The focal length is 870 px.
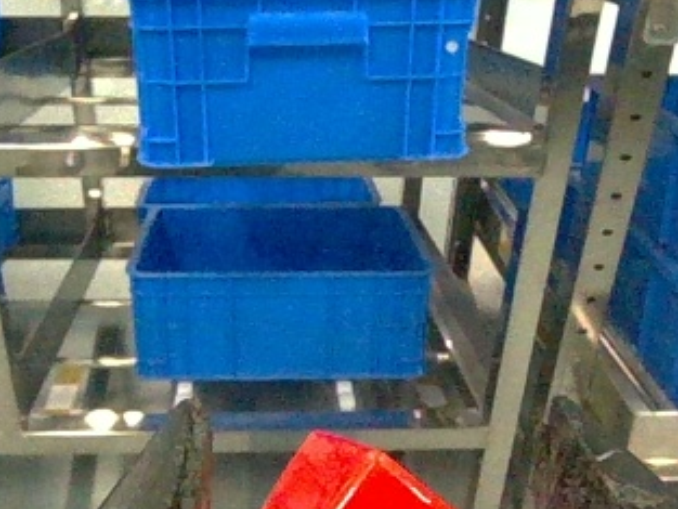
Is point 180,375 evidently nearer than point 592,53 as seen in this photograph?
No

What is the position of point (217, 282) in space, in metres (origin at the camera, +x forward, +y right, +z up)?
(1.166, -0.165, -0.039)

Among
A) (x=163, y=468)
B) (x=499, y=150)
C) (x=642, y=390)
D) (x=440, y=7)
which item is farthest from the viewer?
(x=642, y=390)

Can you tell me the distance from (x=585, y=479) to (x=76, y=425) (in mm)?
1136

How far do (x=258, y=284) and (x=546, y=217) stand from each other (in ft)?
1.29

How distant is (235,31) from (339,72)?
3.98 inches

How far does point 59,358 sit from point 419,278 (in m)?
0.60

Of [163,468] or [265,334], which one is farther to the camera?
[265,334]

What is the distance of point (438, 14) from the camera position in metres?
0.78

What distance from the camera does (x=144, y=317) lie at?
1176 millimetres

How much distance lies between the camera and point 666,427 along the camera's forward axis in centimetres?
108.0

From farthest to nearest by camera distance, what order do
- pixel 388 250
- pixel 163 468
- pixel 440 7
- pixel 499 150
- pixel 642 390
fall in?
pixel 388 250 > pixel 642 390 > pixel 499 150 > pixel 440 7 > pixel 163 468

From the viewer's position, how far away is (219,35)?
2.501ft

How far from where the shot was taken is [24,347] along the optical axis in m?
1.23

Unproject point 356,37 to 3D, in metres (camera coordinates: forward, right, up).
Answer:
(0.767, 0.014, 0.190)

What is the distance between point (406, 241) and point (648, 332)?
0.37 metres

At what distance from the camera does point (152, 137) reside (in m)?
0.81

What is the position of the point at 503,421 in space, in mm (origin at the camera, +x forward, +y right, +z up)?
(1160, 214, -220)

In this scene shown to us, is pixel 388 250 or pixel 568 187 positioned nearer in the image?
pixel 568 187

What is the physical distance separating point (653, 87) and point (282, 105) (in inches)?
16.61

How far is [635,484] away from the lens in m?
0.08

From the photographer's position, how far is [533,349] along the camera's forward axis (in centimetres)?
120.4

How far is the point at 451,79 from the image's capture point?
820 millimetres
